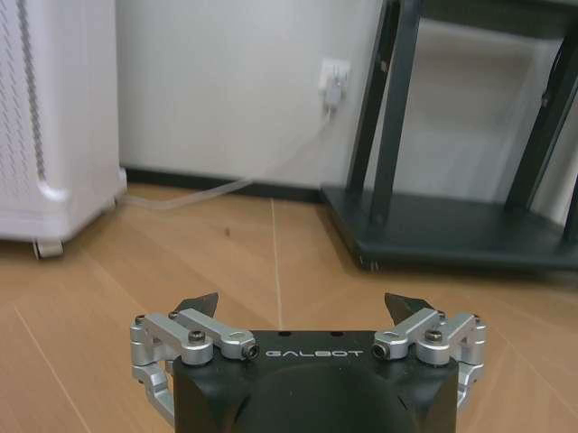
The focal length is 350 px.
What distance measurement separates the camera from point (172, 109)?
102.9 centimetres

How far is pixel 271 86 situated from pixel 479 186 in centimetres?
76.2

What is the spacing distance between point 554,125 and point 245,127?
888mm

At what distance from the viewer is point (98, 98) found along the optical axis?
65.9cm

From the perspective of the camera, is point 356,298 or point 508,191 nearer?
point 356,298

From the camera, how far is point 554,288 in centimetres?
86.3

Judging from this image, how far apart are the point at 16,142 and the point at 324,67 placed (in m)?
0.792

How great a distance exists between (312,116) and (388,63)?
262mm

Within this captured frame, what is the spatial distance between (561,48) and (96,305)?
1185 millimetres

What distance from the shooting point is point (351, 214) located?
0.900 m

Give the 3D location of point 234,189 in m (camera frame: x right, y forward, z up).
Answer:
(-0.160, 1.123, 0.094)

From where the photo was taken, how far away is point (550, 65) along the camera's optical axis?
1068 mm

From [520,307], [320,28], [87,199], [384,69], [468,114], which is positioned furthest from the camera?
[468,114]

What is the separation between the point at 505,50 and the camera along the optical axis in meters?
1.049

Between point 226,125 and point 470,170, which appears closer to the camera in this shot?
point 226,125

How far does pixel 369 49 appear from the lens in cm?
101.5

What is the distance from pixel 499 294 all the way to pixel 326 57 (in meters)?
0.765

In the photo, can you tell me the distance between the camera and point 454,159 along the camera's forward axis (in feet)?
3.758

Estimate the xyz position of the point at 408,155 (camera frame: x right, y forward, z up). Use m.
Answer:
(0.396, 1.129, 0.205)

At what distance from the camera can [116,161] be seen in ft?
2.572

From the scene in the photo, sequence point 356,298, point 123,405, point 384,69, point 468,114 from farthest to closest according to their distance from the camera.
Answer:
point 468,114 > point 384,69 > point 356,298 > point 123,405

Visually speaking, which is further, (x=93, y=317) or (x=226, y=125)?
(x=226, y=125)

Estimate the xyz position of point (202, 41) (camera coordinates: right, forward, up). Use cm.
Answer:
(-22.9, 97.9, 49.8)
